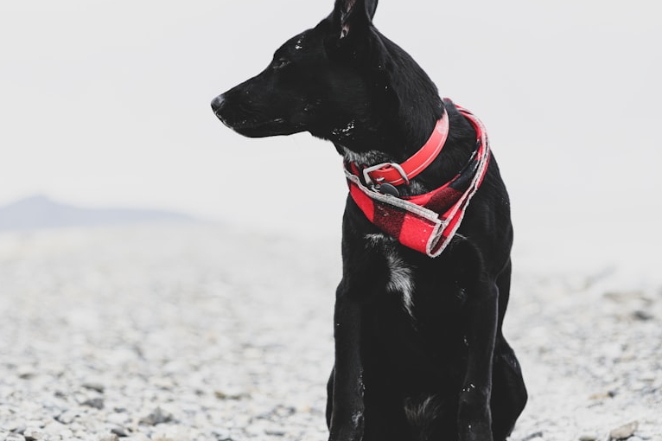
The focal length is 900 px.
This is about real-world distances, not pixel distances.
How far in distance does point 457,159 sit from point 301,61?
3.16 feet

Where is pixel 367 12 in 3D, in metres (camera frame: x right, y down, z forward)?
(0.18, -1.02, 4.42)

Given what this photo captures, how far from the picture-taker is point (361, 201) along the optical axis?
15.4 feet

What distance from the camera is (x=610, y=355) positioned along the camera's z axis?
8.91 m

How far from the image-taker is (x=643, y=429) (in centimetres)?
610

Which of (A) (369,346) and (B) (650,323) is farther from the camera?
(B) (650,323)

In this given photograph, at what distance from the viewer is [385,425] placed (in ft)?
16.7

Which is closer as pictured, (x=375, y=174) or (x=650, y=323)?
(x=375, y=174)

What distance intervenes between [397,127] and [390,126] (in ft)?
0.12

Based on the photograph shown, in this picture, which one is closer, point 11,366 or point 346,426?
point 346,426

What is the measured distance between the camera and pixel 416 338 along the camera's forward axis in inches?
191

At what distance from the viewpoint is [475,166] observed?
467cm

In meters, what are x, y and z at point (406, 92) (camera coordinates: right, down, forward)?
(0.38, -0.65, 4.54)

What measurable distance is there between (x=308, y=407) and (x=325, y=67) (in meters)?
4.28

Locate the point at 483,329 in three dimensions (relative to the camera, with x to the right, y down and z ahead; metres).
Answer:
(0.80, 0.57, 4.67)

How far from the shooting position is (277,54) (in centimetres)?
471

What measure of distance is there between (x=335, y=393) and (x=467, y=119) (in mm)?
1658

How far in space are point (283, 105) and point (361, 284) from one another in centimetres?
102

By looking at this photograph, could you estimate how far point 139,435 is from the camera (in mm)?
6250

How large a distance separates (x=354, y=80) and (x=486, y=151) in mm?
822

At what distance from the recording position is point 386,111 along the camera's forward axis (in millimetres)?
4538
